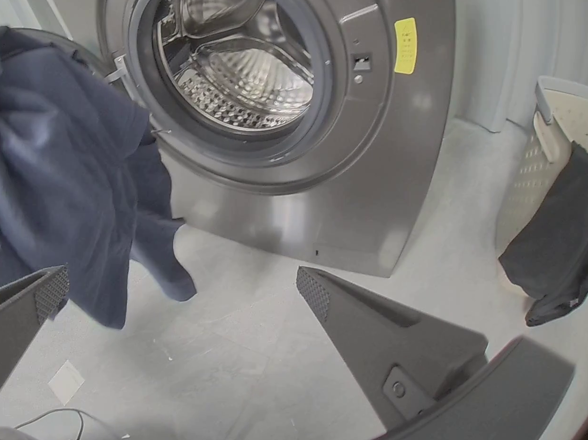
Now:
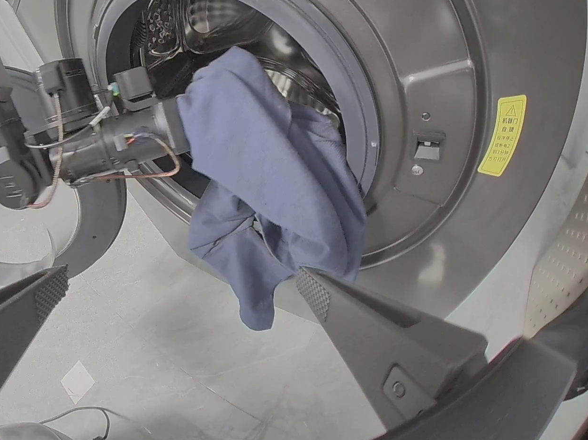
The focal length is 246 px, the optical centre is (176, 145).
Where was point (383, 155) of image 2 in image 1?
[335, 72]
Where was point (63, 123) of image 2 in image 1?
moved
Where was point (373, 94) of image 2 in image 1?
[323, 31]
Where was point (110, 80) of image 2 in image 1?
[138, 42]
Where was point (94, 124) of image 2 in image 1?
moved
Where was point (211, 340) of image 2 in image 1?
[212, 288]
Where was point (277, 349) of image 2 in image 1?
[273, 289]
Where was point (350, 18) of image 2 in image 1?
out of view
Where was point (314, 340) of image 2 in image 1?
hidden
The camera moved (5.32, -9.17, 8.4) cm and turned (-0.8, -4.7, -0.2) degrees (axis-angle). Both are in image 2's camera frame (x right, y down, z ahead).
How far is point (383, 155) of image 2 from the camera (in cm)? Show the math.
Same point in image 1: (335, 72)
Lens distortion: too large to triangulate
Estimated depth ≈ 13.9 cm
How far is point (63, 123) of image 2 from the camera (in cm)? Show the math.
Same point in image 1: it moved, so can't triangulate
Estimated depth ≈ 21.8 cm
